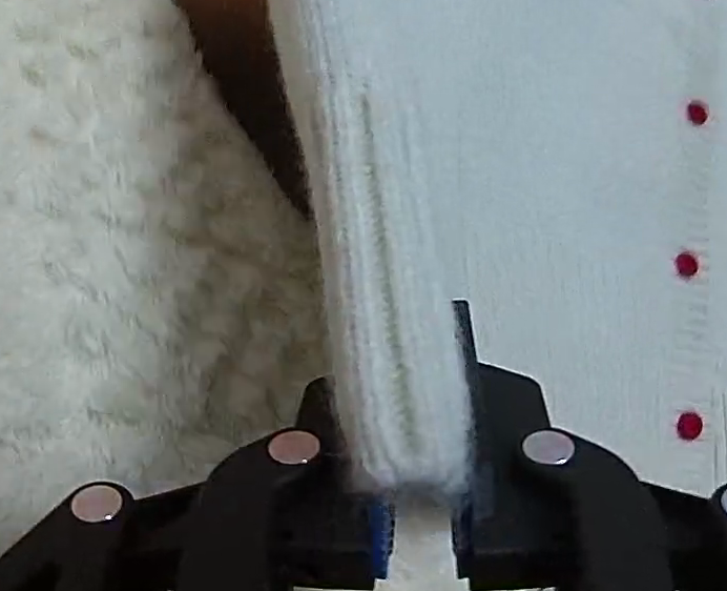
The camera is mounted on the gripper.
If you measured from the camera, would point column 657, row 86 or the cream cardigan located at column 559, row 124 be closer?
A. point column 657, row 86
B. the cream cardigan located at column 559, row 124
B
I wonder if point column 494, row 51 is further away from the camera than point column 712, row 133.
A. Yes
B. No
B
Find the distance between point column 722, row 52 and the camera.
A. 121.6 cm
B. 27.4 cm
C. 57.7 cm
B
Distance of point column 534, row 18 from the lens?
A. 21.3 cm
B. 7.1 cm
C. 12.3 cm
A
